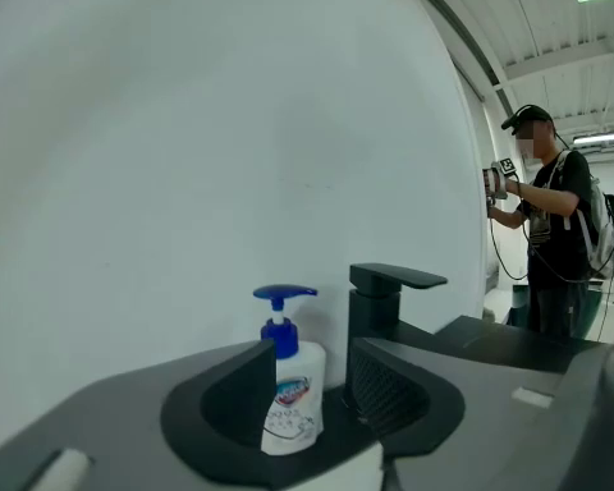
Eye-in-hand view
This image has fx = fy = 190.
Q: How far from the bottle at (293, 395) is the spot at pixel (224, 78) (cm)?
A: 31.8 centimetres
Q: Is the spot at pixel (379, 269) nearer to the point the photo was taken from than the bottle at (293, 395)? Answer yes or no.
A: no
Q: Estimate depth: the spot at pixel (224, 78). Give it in cm.
A: 16.6 centimetres
